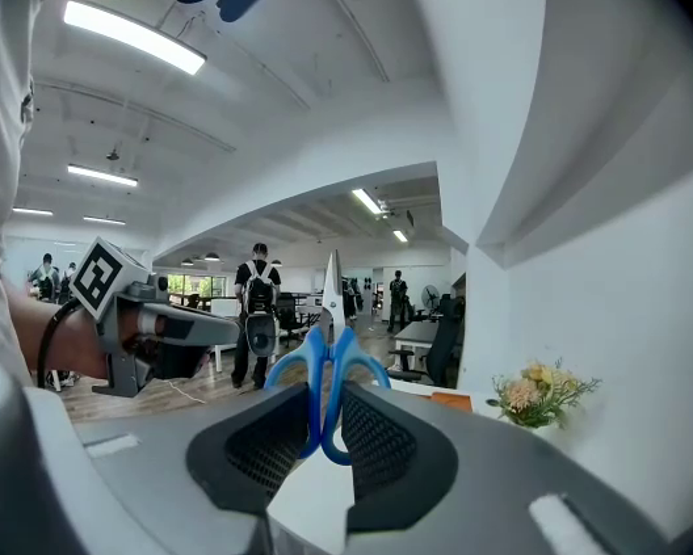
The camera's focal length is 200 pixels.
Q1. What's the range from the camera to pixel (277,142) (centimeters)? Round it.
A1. About 215 cm.

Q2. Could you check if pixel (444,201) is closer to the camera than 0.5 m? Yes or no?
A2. No.

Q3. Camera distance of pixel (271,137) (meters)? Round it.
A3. About 2.22 m.

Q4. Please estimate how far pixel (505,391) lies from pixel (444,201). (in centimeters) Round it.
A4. About 117 cm.

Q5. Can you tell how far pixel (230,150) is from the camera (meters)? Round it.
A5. About 2.60 m.

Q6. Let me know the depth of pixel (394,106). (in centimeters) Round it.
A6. About 146 cm.

